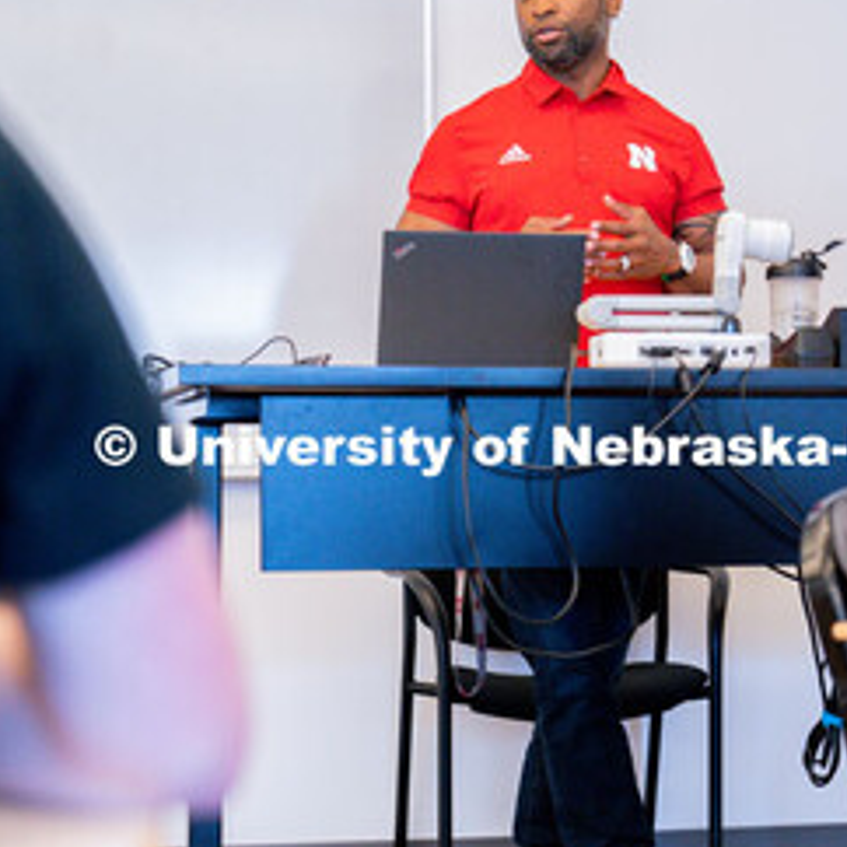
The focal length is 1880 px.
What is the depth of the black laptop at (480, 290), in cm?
260.0
